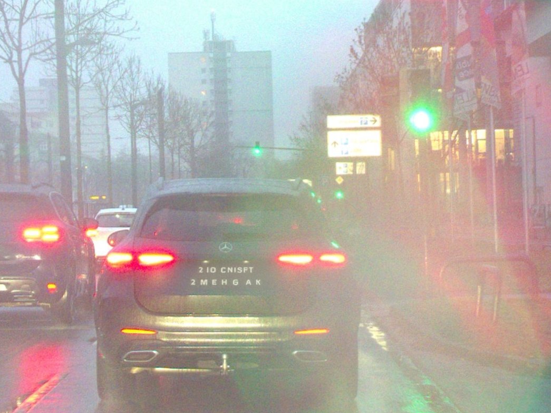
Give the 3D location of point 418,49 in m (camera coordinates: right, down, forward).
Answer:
(5.25, -5.73, 66.55)

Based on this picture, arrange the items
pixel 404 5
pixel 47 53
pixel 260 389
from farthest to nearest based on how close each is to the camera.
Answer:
pixel 404 5 → pixel 47 53 → pixel 260 389

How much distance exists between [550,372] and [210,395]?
350 cm

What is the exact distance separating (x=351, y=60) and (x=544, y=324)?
49264mm

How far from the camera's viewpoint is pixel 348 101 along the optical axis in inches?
2630

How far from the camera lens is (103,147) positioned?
1189 centimetres

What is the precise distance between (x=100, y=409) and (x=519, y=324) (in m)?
6.78

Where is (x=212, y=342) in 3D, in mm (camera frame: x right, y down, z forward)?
(-411, 885, 11835)

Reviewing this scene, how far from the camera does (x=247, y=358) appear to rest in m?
11.9

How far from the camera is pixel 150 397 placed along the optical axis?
11.8 m

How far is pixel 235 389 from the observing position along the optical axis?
38.7 ft

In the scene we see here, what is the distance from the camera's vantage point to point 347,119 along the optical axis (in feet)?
219

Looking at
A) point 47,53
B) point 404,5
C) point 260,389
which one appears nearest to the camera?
point 260,389

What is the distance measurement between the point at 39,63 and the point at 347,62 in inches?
866

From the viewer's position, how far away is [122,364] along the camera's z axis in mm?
11802

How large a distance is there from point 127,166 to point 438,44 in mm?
55324

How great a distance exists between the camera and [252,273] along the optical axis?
11.9 m

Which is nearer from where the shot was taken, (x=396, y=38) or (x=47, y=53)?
(x=47, y=53)

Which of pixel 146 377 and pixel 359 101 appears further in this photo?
pixel 359 101

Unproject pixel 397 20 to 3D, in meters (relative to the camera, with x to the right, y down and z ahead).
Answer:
(4.50, -6.78, 66.47)

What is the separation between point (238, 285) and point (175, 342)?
550mm

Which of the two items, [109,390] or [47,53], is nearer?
[109,390]

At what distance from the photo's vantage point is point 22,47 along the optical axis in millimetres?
46307
